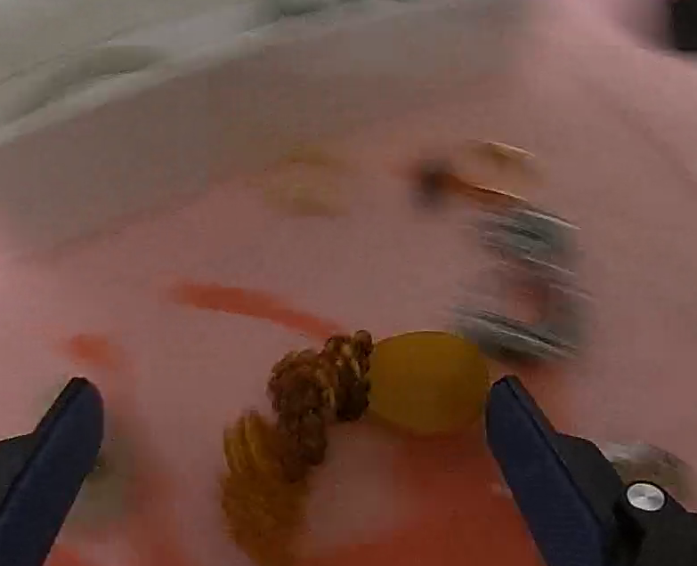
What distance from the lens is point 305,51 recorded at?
0.436 ft

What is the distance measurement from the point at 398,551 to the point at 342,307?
0.203 ft

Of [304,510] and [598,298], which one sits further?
[598,298]

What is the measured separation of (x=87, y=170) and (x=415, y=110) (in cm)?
10.5

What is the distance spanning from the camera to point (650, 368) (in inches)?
5.29

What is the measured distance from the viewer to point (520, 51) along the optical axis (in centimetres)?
18.0

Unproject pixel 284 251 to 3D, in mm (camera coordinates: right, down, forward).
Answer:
(-17, -8, 146)

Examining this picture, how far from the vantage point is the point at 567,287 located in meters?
0.145

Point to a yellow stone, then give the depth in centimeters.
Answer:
(427, 381), 12.2 centimeters

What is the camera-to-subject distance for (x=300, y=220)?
0.151m

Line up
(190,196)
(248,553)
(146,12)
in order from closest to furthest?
1. (248,553)
2. (190,196)
3. (146,12)

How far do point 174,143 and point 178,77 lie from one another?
2.1cm

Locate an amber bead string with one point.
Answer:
(303, 434)

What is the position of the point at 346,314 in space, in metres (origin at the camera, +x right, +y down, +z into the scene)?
(0.000, 0.008, 0.138)

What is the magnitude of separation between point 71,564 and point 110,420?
0.122 feet

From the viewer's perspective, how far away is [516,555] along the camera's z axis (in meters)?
0.110

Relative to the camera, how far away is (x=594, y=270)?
0.487 ft

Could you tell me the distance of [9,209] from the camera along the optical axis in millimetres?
121

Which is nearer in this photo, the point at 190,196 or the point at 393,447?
the point at 393,447
